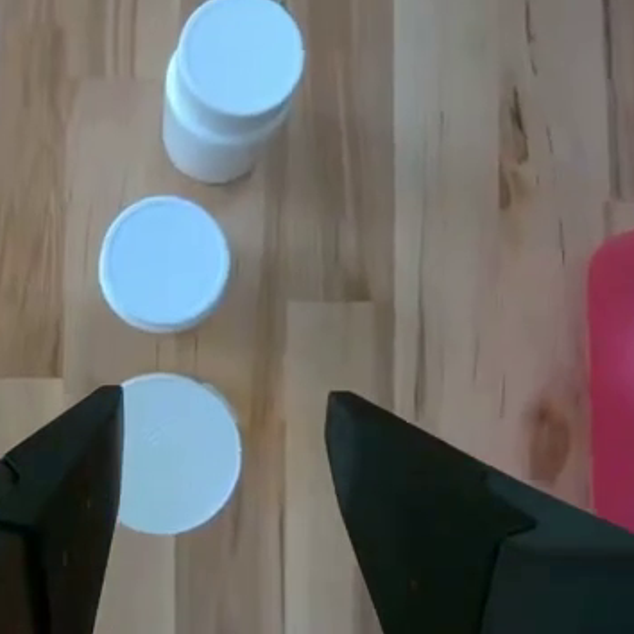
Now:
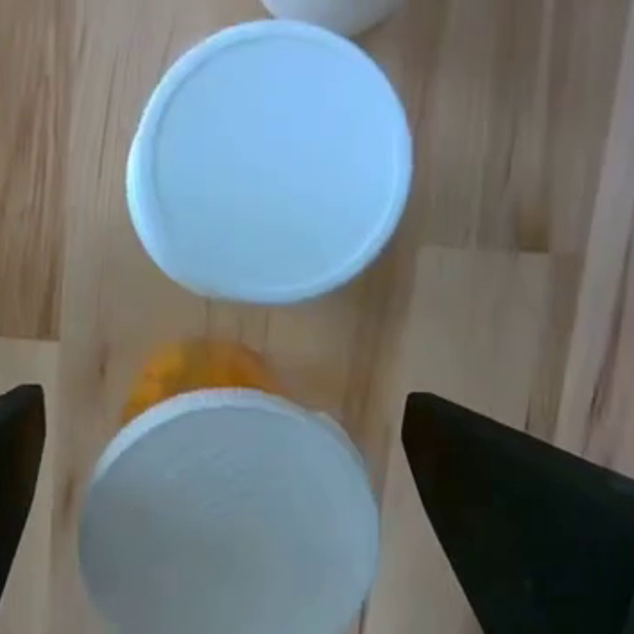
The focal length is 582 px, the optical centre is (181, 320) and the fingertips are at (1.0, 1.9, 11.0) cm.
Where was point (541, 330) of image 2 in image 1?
[373, 350]
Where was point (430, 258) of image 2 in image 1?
[295, 309]
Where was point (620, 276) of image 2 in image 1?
[419, 314]
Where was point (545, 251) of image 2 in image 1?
[368, 301]
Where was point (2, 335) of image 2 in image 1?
[26, 376]
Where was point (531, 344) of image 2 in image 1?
[368, 359]
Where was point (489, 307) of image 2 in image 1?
[337, 337]
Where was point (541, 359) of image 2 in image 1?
[377, 368]
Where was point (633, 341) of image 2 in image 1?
[434, 354]
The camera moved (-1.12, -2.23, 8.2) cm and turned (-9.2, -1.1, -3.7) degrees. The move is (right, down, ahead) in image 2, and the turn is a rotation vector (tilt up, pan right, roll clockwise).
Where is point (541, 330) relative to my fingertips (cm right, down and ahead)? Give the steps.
Match in image 1: (373, 350)
Lens distortion: small
With the camera's turn undone = (373, 350) rotated by (9.2, 1.1, 3.7) degrees = (387, 269)
Disparity in x = 387 - 541 = -154 px
Pixels from centre = 387 - 181 = 206 px
Depth = (focal length · move right - pixels from centre · move ahead) / disparity = (582 · (-1.12) - 206 · 8.2) / (-154) = (-651.84 - 1689.2) / (-154) = -2341.04 / (-154) = 15.2 cm
Right of the camera = (x - centre x) · depth / focal length = (541 - 181) · 15.2 / 582 = 9.4 cm
Down from the camera = (y - centre y) · depth / focal length = (330 - 320) · 15.2 / 582 = 0.3 cm
Offset = (right, down, depth) - fingertips = (9.4, 0.3, 15.2) - (1.0, 1.9, 11.0) = (8.4, -1.6, 4.2) cm
Between the fingers? no
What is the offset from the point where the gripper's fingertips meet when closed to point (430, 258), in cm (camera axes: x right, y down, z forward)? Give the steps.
Match in image 1: (295, 309)
Lens distortion: small
With the camera's turn undone = (295, 309) rotated by (9.2, 1.1, 3.7) degrees = (312, 222)
Disparity in x = 312 - 430 = -118 px
Pixels from centre = 312 - 181 = 131 px
Depth = (focal length · move right - pixels from centre · move ahead) / disparity = (582 · (-1.12) - 131 · 8.2) / (-118) = (-651.84 - 1074.2) / (-118) = -1726.04 / (-118) = 14.6 cm
Right of the camera = (x - centre x) · depth / focal length = (430 - 181) · 14.6 / 582 = 6.2 cm
Down from the camera = (y - centre y) · depth / focal length = (258 - 320) · 14.6 / 582 = -1.6 cm
Offset = (right, down, depth) - fingertips = (6.2, -1.6, 14.6) - (1.0, 1.9, 11.0) = (5.2, -3.5, 3.6) cm
Between the fingers? no
